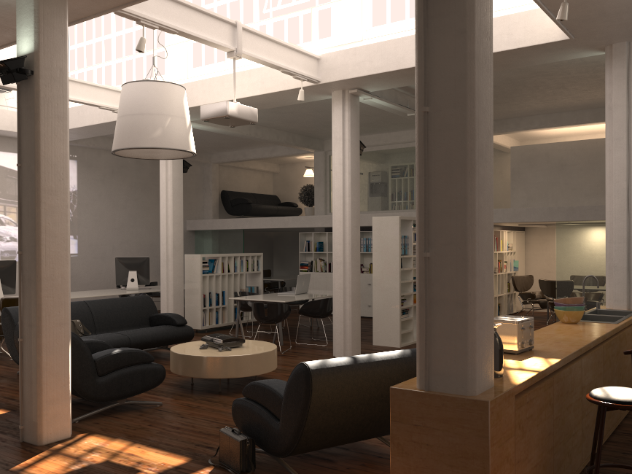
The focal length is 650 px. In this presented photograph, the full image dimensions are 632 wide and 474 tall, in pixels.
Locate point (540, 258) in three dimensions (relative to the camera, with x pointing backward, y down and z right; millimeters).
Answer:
(-20203, 669, 6949)

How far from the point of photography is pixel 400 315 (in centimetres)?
1332

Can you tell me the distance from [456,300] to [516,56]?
7.05 m

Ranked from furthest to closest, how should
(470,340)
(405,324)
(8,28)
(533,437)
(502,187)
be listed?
(502,187) → (405,324) → (8,28) → (533,437) → (470,340)

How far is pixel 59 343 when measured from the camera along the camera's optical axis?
22.9 feet

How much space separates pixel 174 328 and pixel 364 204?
29.0 feet

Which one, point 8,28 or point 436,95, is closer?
point 436,95

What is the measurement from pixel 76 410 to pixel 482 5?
22.7ft

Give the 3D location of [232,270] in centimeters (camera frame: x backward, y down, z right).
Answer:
(-1631, 84, -211)

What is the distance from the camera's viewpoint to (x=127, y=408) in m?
8.34

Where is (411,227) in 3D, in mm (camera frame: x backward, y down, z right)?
(-13834, -208, 2032)

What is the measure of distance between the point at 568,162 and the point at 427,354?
1377 cm

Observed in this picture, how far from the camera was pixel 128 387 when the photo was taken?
8.07m

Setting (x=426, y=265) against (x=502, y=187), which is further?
(x=502, y=187)

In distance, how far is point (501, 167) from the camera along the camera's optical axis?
20907 millimetres

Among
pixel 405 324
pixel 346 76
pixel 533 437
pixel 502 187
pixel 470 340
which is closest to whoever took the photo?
pixel 470 340

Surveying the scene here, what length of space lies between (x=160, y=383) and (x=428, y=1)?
19.9ft

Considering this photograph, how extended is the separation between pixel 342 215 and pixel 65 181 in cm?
596

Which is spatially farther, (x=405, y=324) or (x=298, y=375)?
(x=405, y=324)

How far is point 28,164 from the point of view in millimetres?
6871

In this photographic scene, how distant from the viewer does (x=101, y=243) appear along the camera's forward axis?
19219mm

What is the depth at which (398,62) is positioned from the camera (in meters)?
10.7

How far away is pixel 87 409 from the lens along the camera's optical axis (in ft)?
27.3
